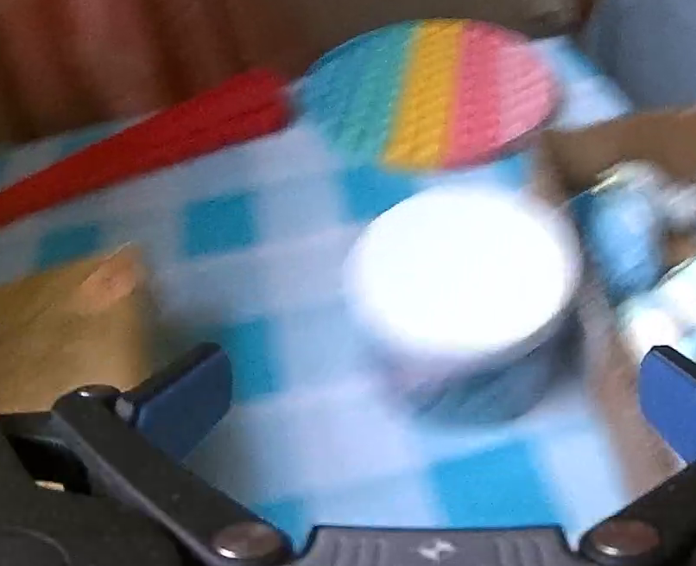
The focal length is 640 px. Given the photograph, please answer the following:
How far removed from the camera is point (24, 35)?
1.897 feet

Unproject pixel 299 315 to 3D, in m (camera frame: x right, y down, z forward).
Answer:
(-0.028, 0.019, 0.369)

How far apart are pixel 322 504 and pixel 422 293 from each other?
4.37 inches

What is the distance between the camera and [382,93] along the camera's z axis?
489 millimetres

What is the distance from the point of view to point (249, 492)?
300 mm

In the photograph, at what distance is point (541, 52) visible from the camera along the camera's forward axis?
1.738 ft

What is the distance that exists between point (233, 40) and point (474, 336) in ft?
2.135

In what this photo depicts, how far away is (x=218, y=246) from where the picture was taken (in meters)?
0.413

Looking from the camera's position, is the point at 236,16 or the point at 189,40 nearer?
the point at 189,40

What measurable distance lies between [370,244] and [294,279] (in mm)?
99

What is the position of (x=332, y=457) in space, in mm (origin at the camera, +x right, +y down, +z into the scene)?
(-9, 85, 308)

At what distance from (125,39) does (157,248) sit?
0.811 ft

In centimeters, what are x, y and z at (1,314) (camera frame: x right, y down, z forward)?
(-18.7, 2.2, 31.0)

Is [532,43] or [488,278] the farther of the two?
[532,43]

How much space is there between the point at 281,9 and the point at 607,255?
3.195 feet

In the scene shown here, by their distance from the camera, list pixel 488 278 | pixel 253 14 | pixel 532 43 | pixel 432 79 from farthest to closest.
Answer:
pixel 253 14, pixel 532 43, pixel 432 79, pixel 488 278

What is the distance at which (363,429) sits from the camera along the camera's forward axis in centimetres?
31.6

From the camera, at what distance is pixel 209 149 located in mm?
479

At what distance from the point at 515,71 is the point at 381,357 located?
1.009ft

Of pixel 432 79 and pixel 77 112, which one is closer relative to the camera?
pixel 432 79

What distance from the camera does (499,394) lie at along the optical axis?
0.290m

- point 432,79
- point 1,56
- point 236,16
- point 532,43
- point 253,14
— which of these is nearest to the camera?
point 432,79

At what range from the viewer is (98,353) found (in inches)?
11.26
